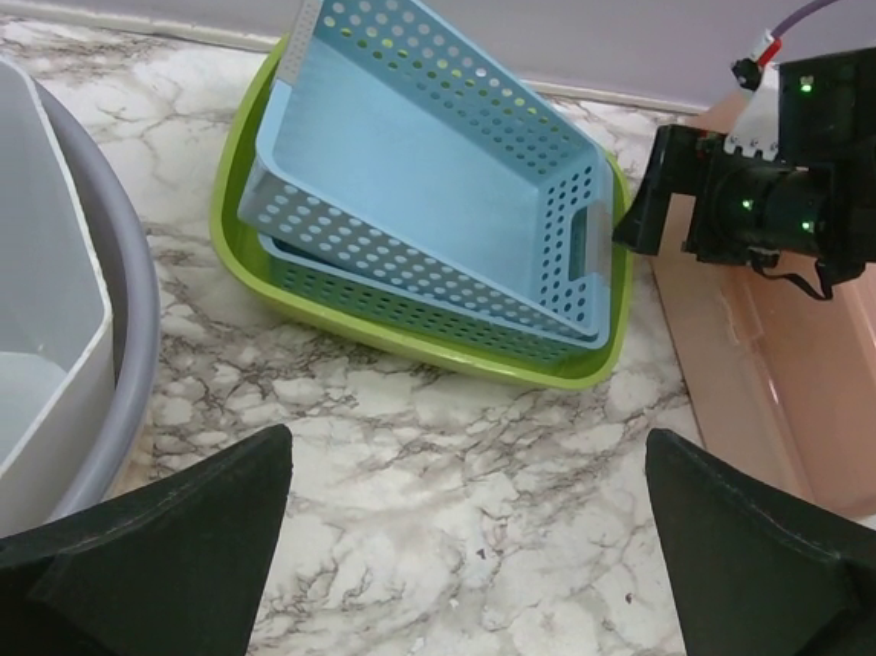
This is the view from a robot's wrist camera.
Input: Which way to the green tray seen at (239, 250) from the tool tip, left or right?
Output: Left
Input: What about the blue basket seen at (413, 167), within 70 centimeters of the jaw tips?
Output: Yes
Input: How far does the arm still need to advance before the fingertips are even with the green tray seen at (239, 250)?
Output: ~26.6 centimeters
